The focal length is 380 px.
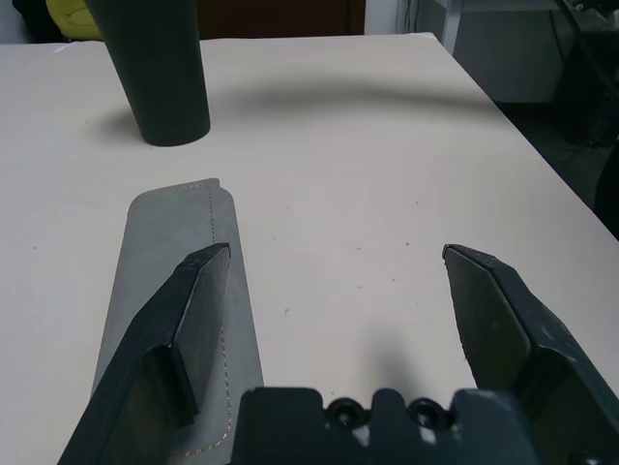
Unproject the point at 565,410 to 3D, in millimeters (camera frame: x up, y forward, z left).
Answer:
(-33, 70, -47)

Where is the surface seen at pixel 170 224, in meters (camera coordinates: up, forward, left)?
(0.004, 0.192, 0.070)

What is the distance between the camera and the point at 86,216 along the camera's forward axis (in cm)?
24.5

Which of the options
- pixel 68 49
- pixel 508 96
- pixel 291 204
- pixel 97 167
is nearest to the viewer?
pixel 291 204

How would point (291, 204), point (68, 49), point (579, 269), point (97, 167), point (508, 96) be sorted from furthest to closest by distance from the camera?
point (508, 96)
point (68, 49)
point (97, 167)
point (291, 204)
point (579, 269)

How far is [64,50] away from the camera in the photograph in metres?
0.585

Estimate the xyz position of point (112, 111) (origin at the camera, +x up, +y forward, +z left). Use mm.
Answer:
(122, 384, 200)

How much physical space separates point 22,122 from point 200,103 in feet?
0.636

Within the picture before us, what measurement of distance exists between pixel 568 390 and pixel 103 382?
0.278 feet

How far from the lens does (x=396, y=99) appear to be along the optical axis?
0.389 m

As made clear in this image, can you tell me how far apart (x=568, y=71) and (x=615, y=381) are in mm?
2330

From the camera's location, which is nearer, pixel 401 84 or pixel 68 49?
pixel 401 84

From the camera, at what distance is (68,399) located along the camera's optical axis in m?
0.149

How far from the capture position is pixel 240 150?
310 millimetres

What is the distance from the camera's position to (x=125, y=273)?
16.8cm

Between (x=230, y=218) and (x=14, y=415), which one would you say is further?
(x=230, y=218)

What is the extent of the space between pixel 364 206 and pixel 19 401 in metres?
0.196

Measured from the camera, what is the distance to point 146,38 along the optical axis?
26.2 cm

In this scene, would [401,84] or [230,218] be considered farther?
[401,84]

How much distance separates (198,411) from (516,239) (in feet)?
0.640

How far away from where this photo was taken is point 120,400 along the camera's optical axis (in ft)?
0.213

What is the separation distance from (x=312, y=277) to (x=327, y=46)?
0.476m

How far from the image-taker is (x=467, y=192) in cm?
25.4
